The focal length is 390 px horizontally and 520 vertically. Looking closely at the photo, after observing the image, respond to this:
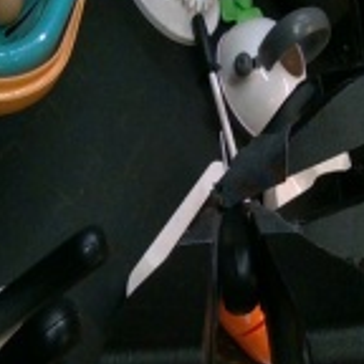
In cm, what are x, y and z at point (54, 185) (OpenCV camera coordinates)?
(-9.7, 0.2, 31.2)

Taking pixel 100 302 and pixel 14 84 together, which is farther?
pixel 100 302

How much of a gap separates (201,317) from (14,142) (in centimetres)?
26.0

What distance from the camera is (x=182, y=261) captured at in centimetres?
10.7

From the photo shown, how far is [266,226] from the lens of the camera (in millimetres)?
121

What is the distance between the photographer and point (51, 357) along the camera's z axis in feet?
0.41

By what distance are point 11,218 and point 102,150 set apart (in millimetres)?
86

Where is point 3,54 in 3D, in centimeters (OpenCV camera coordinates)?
(-8.1, -4.4, 18.6)

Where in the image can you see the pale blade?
(175, 233)

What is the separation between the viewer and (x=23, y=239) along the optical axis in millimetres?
289

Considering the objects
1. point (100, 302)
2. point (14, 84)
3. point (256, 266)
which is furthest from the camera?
point (100, 302)

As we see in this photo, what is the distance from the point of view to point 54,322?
123mm

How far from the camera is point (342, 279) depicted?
8.8 cm

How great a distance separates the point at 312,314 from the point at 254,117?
14.28 inches

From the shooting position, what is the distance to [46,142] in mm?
319

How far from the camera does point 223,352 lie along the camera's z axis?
0.32 m

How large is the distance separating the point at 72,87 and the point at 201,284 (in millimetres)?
280

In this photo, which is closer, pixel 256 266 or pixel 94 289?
pixel 256 266
